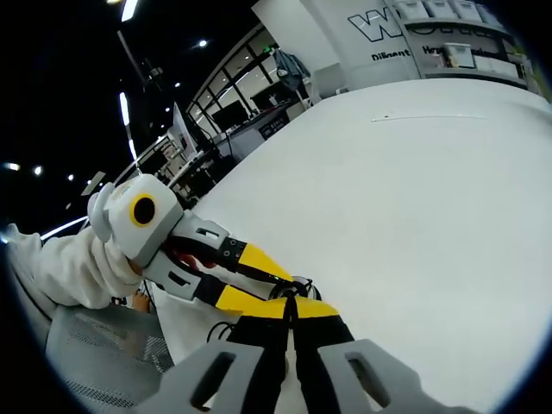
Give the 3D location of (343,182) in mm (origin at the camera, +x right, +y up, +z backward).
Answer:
(79, 40, -237)

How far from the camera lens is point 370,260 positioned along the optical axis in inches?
5.41

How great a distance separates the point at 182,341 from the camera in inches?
6.26

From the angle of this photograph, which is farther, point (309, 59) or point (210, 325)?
point (309, 59)

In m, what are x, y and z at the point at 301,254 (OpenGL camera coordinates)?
(0.017, -0.043, -0.184)

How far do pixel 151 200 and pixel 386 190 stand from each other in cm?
23.6

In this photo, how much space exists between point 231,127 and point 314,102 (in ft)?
4.163

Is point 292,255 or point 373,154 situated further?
point 373,154

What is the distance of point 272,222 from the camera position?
25.2 centimetres

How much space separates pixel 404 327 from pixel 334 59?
2520mm

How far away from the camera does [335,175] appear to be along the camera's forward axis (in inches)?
10.22

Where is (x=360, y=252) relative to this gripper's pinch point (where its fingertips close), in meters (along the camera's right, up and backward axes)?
(0.063, 0.026, -0.023)

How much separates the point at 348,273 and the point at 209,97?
5.496 meters

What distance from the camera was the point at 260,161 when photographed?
1.671 ft

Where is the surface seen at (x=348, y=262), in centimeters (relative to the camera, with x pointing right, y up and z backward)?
(5.5, -4.4, -14.8)

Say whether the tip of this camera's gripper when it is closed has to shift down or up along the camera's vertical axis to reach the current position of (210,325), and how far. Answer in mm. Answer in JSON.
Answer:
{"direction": "down", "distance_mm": 67}

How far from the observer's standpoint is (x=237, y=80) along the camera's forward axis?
10.789ft

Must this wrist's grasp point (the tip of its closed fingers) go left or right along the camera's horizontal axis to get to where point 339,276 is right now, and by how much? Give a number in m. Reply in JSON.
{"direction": "right", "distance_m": 0.042}

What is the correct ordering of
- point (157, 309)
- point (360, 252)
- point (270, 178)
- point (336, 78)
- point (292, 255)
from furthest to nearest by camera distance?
point (336, 78) > point (270, 178) > point (157, 309) > point (292, 255) > point (360, 252)

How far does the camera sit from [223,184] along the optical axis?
0.539 m

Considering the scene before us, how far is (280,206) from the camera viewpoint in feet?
0.891

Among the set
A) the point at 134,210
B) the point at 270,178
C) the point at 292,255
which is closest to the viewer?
the point at 134,210

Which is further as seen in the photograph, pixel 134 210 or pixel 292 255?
pixel 292 255

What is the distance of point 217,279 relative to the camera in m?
0.128

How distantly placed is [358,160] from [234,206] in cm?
24.9

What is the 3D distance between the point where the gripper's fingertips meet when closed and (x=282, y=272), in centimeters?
2.0

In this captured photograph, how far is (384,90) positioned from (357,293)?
787mm
